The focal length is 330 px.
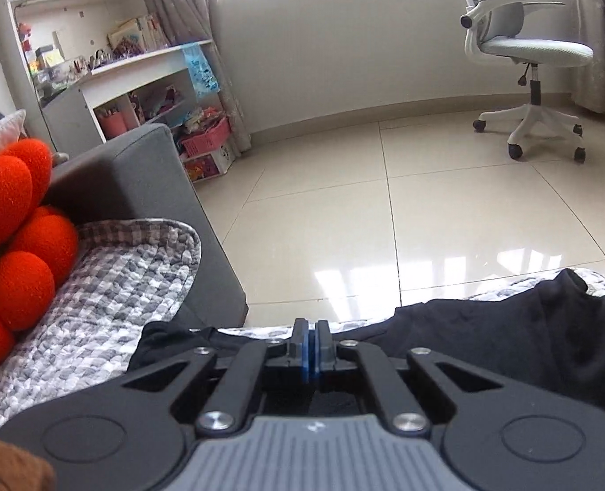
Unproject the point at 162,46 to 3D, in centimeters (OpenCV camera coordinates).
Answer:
(-80.6, -113.5, 150.6)

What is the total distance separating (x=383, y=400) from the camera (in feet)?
0.203

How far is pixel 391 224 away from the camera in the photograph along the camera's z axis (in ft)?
3.346

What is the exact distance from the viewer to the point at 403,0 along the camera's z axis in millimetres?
1372

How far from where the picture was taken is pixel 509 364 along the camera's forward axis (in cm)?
15.6

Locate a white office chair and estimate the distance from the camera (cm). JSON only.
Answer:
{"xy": [528, 55], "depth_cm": 88.4}

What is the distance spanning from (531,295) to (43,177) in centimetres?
66.2

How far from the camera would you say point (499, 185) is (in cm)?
100.7

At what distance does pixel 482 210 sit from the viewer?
3.079 feet

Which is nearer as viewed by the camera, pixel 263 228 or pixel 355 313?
pixel 355 313

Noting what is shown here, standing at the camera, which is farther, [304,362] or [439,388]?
[304,362]

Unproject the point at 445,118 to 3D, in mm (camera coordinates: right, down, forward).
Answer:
(795, -711, 1621)

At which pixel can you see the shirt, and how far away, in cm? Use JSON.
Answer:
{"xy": [555, 330], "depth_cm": 14.7}

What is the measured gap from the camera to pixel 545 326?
15.6 centimetres

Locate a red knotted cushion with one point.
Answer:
[5, 237]

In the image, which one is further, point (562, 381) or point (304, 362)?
point (562, 381)

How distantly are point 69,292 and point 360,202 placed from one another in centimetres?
98.0

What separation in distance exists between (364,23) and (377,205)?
3.782 feet

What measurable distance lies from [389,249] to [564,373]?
814 millimetres

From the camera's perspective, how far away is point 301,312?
837 millimetres
